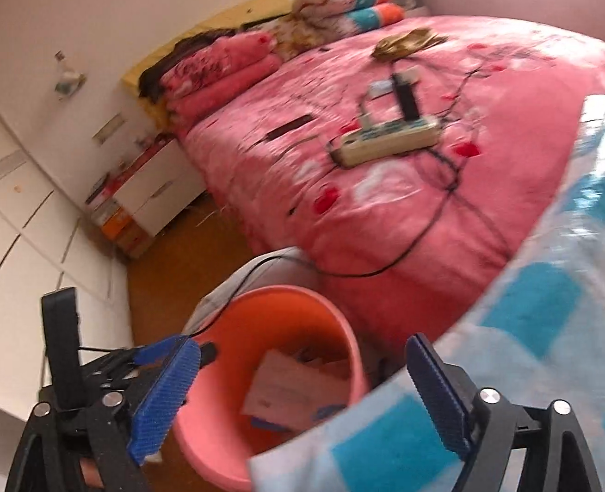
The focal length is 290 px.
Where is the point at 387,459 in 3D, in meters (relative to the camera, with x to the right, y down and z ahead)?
(0.041, 0.101, 0.103)

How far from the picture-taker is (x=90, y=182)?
1.578 m

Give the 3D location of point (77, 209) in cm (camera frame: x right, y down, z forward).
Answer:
(-161.3, -29.0, 157.0)

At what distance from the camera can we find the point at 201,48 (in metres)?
1.206

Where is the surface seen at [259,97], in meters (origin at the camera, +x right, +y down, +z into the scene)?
(-0.195, -0.671, 1.152)

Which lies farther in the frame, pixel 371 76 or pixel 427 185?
pixel 371 76

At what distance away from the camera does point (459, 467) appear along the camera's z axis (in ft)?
0.279

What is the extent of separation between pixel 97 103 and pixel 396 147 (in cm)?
198.0

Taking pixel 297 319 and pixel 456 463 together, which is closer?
pixel 456 463

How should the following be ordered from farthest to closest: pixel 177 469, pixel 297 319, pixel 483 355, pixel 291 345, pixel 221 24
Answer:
1. pixel 221 24
2. pixel 177 469
3. pixel 291 345
4. pixel 297 319
5. pixel 483 355

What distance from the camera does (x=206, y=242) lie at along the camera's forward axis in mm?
1409

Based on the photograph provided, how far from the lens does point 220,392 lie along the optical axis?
324 millimetres

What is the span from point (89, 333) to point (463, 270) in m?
1.370

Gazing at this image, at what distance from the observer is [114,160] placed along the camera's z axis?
162.4 centimetres

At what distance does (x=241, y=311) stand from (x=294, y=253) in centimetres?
13.4

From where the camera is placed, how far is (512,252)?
0.759 feet

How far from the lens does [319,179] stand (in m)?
0.466

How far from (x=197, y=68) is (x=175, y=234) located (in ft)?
3.211

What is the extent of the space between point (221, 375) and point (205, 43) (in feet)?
5.355

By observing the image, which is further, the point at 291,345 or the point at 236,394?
the point at 291,345

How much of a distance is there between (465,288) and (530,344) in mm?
141

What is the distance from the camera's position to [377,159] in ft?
1.413

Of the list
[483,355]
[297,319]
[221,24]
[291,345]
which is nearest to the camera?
[483,355]
